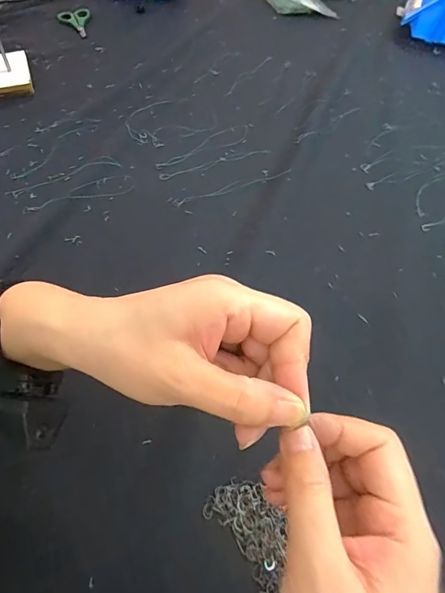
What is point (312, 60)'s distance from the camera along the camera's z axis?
66.9cm

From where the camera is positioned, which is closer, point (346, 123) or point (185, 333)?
point (185, 333)

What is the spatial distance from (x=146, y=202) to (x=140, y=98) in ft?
0.704

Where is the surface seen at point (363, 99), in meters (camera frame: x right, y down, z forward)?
(0.221, -0.322, 0.620)

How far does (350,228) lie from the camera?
48.3cm

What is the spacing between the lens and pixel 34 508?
316 millimetres

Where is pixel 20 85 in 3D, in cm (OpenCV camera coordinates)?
(-31.1, -32.7, 52.4)

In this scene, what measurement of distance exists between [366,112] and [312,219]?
250 mm

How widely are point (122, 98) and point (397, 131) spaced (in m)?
0.412

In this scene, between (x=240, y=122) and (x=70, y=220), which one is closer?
(x=70, y=220)

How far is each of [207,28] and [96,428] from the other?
709 mm

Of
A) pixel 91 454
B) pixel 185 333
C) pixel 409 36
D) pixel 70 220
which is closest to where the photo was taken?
pixel 185 333

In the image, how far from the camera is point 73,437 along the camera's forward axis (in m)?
0.335

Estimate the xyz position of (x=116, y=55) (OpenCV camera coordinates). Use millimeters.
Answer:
(-189, -430, 618)

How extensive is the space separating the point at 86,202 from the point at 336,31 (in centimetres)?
61.8

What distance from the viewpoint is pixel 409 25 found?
72.3 cm

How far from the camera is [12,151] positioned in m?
0.471

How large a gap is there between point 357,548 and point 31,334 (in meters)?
0.180

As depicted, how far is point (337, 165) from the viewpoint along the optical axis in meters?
0.532

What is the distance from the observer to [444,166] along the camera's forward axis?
56.0 centimetres

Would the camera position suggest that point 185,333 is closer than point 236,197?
Yes

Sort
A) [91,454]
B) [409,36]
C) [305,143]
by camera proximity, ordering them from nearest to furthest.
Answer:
[91,454]
[305,143]
[409,36]

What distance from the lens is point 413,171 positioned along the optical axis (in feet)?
1.799
